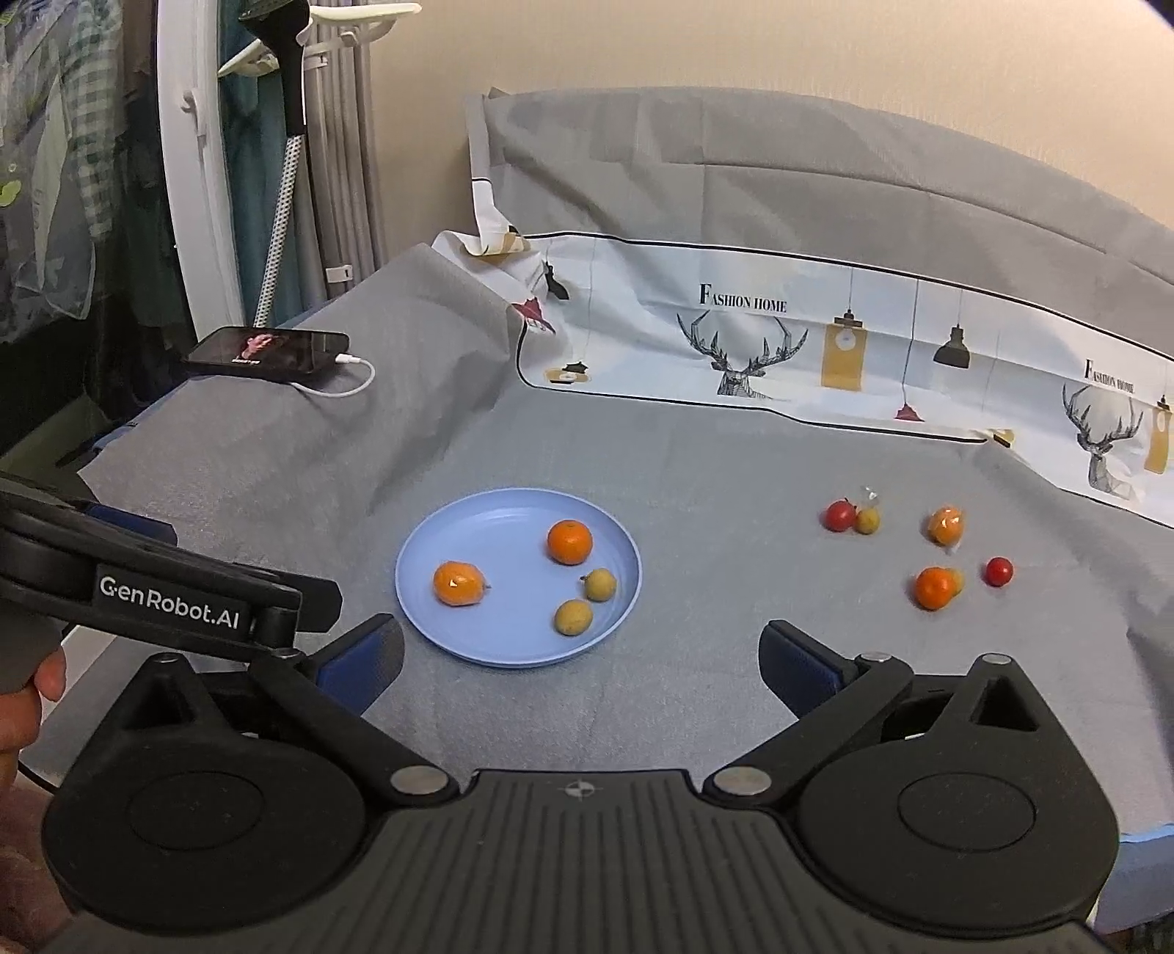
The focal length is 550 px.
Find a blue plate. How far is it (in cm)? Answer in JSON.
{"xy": [495, 531], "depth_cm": 49.2}
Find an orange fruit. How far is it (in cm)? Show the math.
Location: (569, 541)
Endpoints: (547, 542), (592, 542)
Span in the image = 592 - 547 = 45 px
Physical span ≈ 3.8 cm
Depth = focal length * physical span / span in the image = 550 * 3.8 / 45 = 46.4 cm
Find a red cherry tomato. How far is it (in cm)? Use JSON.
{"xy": [1000, 571], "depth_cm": 42.7}
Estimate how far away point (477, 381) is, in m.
0.617
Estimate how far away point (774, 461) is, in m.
0.599
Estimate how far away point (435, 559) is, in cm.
45.5
